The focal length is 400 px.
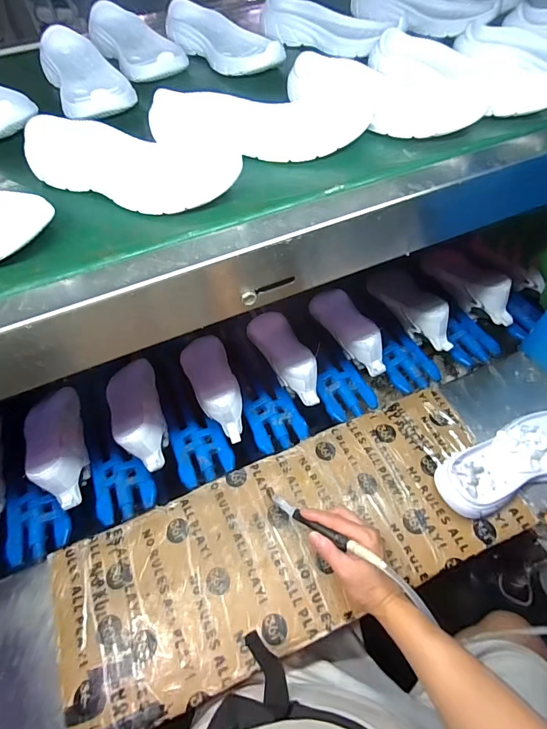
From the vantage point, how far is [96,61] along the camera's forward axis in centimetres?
56.8

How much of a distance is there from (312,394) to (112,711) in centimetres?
49.4

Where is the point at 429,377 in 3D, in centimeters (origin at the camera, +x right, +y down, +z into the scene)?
(30.1, 2.5, 76.2)

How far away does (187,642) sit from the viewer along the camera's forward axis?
506 millimetres

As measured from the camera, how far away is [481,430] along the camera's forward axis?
2.149ft

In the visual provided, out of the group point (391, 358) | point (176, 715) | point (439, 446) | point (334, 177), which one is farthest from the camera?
point (391, 358)

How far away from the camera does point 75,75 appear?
545 mm

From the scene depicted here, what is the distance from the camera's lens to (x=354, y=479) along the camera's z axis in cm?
61.2

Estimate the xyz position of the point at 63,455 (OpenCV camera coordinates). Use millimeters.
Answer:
(-330, 143, 621)

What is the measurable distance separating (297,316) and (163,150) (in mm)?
459

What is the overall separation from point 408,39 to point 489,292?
457 millimetres

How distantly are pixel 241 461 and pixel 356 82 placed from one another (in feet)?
1.888

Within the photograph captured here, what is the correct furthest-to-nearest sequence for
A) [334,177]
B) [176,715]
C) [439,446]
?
[439,446] > [176,715] > [334,177]

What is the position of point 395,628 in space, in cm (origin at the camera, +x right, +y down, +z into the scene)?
(14.0, 30.4, 45.5)

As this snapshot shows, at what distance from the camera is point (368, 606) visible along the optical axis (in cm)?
47.5

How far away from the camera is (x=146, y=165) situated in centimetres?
43.5

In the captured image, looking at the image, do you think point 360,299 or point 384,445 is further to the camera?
point 360,299

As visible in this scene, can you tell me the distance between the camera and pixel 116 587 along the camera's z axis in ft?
1.779

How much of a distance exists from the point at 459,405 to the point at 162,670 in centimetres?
58.5

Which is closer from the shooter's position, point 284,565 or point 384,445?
point 284,565

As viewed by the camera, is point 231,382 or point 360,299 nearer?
point 231,382

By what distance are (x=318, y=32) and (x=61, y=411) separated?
763 millimetres

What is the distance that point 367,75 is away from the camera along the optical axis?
0.507 metres
